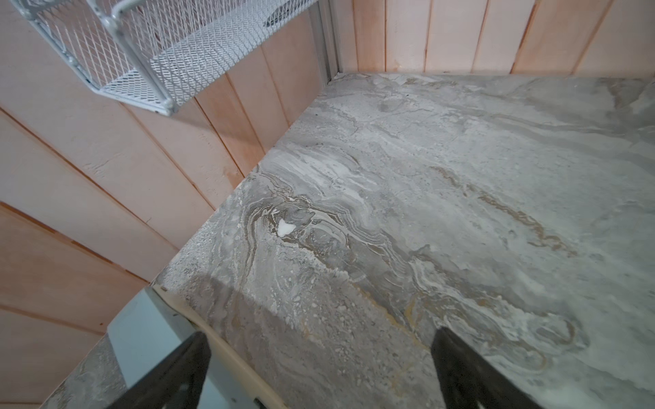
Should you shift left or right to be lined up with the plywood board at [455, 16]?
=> Right.
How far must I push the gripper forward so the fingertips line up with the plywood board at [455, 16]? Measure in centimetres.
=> 31.9 cm.
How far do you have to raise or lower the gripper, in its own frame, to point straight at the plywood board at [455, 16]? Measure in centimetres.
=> Up by 16.5 cm.
